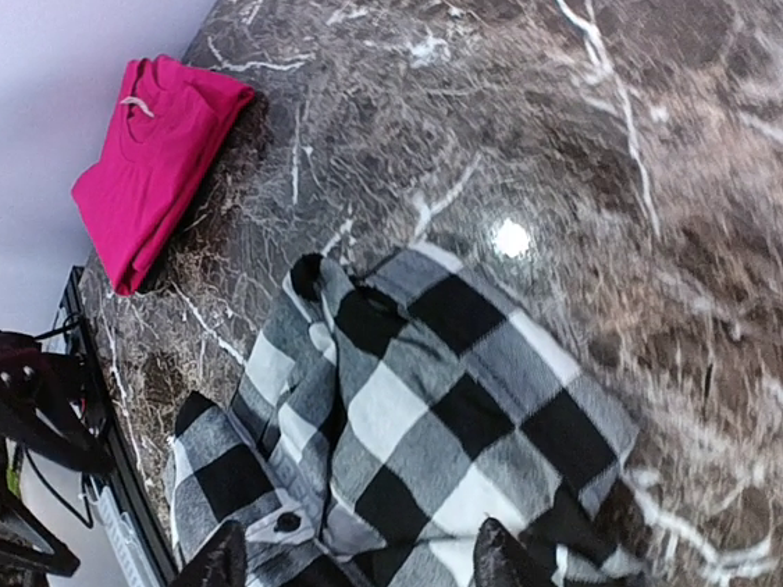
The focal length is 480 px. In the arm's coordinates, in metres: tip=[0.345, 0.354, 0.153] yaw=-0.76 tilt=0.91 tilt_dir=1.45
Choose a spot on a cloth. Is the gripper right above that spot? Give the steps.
Cloth: pixel (406, 411)
Where the gripper would land: (534, 473)
Offset right in the picture ≈ -0.066 m
Offset up in the picture ≈ 0.031 m
Picture right, in the arm's axes = (cos(yaw), sin(yaw)) = (cos(-0.76), sin(-0.76)) = (0.725, -0.689)
Picture up, in the arm's axes = (-sin(yaw), cos(yaw)) = (0.689, 0.725)
Move = offset right × picture right + offset up × picture up = -0.066 × (0.725, -0.689) + 0.031 × (0.689, 0.725) = (-0.026, 0.068) m
Target = tip + move = (0.345, 0.354) + (-0.026, 0.068) = (0.319, 0.422) m
Length of the move = √((-0.026)² + 0.068²) = 0.073 m
Lined up (within 0.02 m)? 0.073 ≥ 0.02, so no
